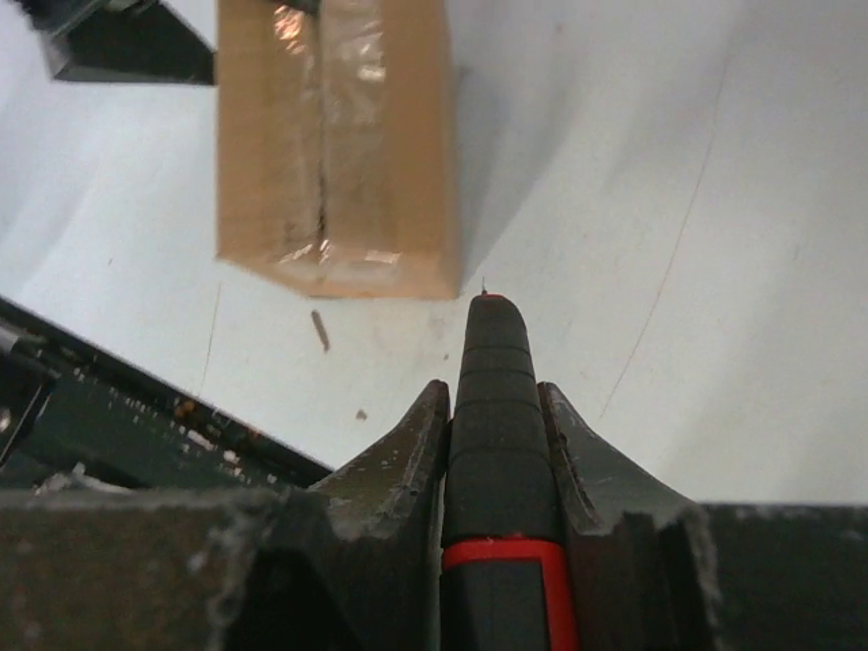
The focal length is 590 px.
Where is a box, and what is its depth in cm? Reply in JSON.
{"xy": [338, 224], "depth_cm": 24.4}
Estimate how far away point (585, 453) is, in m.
0.097
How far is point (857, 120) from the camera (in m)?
0.360
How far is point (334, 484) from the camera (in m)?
0.086
